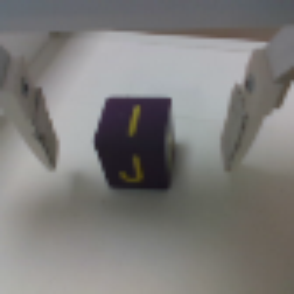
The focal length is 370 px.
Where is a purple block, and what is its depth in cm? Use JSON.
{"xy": [141, 138], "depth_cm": 15.6}
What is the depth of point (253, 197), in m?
0.17
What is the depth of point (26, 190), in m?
0.19
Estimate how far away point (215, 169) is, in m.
0.19
